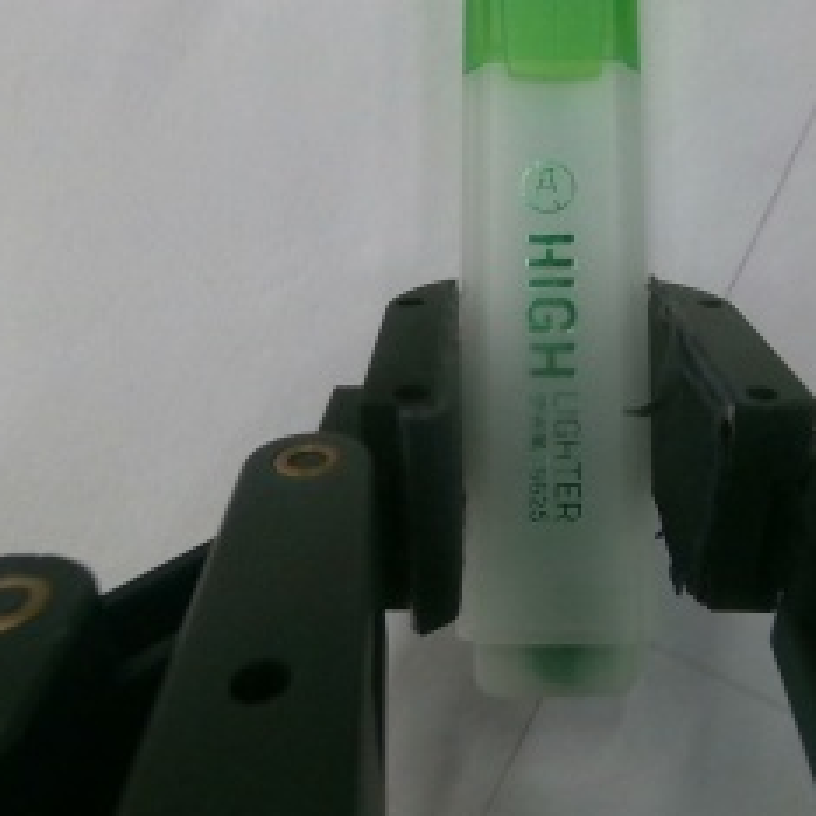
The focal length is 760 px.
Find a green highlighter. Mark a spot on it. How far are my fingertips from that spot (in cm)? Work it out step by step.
Where the fingertips would meet: at (534, 387), depth ≈ 10.8 cm
Green highlighter: at (551, 369), depth ≈ 8.8 cm
Forward = object depth - fingertip depth = 8.8 - 10.8 = -2.0 cm
Right of the fingertips ≈ 0.1 cm
Down from the fingertips ≈ -0.1 cm
Distance = √(forward² + right² + down²) = √((-2.0)² + 0.1² + (-0.1)²) = 2.0 cm
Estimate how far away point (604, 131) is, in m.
0.091
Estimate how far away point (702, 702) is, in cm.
10.8
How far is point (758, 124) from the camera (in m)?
0.115
